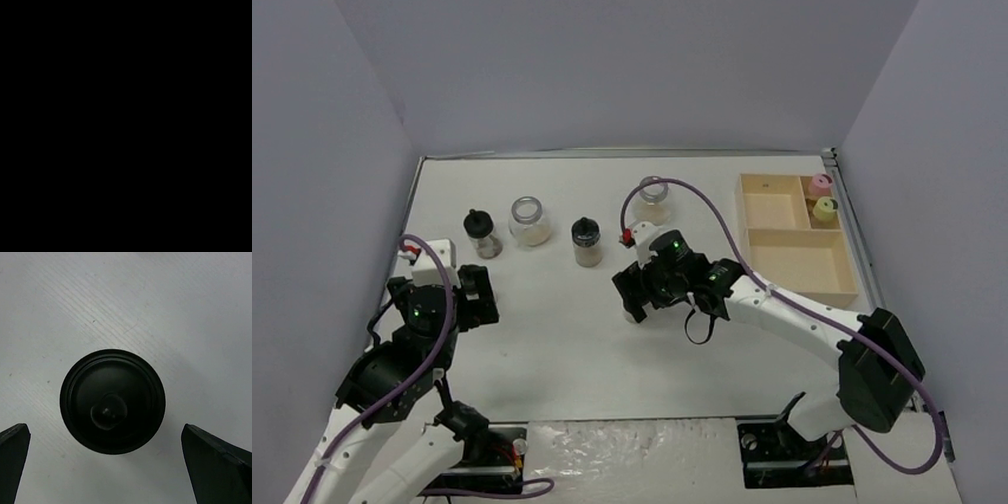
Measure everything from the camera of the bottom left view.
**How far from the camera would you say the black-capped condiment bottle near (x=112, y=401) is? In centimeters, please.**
11.0

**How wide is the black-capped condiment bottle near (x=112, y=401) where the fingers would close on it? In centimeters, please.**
6.0

